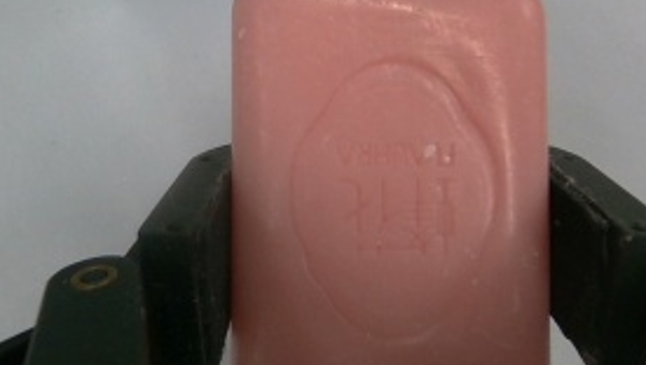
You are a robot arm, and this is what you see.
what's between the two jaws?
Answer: A pink bar of soap is between the two jaws.
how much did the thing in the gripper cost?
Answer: Can't tell from the photo.
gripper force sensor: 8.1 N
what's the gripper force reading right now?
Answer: The gripper force sensor reads 8.1 N.
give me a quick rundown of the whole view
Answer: A dark gripper has its jaws on either side of a pink bar of soap with an oval-like outline and lettering pressed into its face. The background is a plain, pale grey surface. Nothing else stands out in view.
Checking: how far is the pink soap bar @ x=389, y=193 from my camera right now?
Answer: ~3.1 inches
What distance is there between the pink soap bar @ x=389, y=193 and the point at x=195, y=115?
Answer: ~3.5 inches
